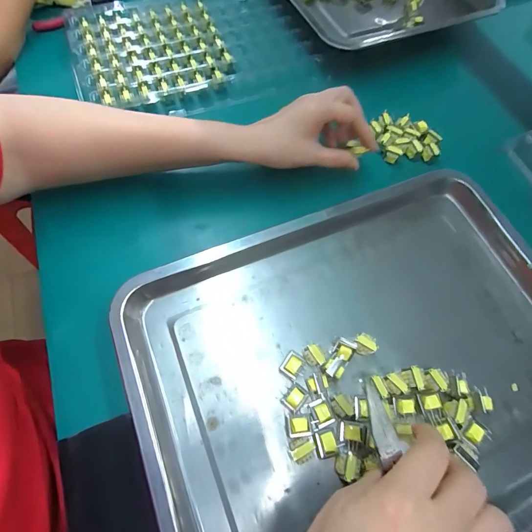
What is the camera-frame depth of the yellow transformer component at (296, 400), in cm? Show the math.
Edge pixels: (302, 388), (287, 408)
Actual span parallel to the image plane ~ 2.1 cm
Span in pixels = sqrt((302 - 287)**2 + (408 - 388)**2) = 25 px
Focal length ~ 330 px
Distance from the camera = focal length * actual span / span in pixels = 330 * 2.1 / 25 = 27.7 cm
